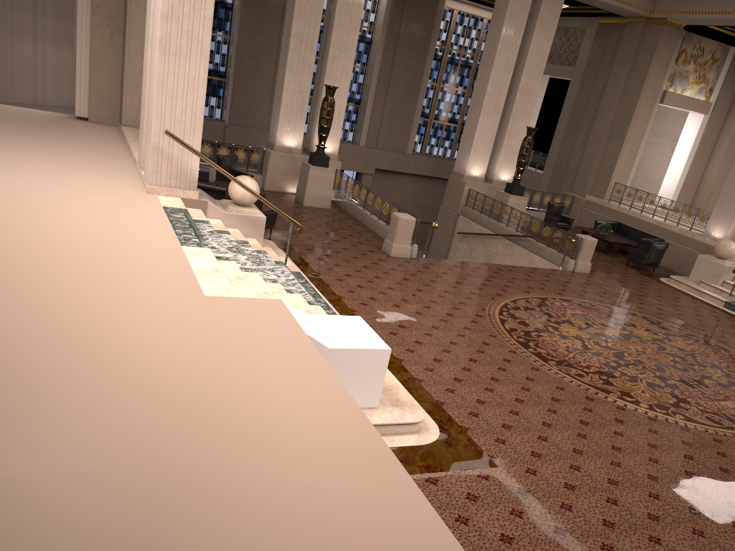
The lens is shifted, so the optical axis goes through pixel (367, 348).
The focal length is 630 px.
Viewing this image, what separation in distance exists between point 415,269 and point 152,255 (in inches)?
246

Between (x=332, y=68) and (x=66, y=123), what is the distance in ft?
21.1

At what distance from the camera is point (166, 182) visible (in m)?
9.36

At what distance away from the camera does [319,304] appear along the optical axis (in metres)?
8.88

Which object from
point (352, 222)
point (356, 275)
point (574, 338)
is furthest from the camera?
point (352, 222)

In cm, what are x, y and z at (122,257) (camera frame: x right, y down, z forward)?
(-256, -95, 659)

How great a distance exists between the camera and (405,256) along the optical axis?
42.1 ft

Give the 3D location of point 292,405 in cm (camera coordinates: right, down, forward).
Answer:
(-53, 41, 449)

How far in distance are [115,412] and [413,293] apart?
7.32m

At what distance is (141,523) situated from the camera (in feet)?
10.3

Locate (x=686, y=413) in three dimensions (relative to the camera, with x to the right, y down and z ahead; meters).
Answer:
(4.23, 0.87, 8.38)

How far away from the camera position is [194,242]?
24.8 ft

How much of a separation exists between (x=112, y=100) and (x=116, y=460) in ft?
43.1

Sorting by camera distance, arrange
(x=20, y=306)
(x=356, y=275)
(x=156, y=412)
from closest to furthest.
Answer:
(x=156, y=412) → (x=20, y=306) → (x=356, y=275)

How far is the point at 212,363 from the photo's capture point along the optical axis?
4.83m

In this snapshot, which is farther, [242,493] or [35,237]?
[35,237]

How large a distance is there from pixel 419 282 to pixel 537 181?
13.7 m

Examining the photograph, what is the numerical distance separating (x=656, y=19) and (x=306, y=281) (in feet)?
50.5

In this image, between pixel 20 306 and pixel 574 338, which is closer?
pixel 20 306

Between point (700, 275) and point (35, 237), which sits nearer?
point (35, 237)

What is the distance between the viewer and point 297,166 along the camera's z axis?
16279mm

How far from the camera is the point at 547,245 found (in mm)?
15503

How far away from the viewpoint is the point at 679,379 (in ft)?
31.3
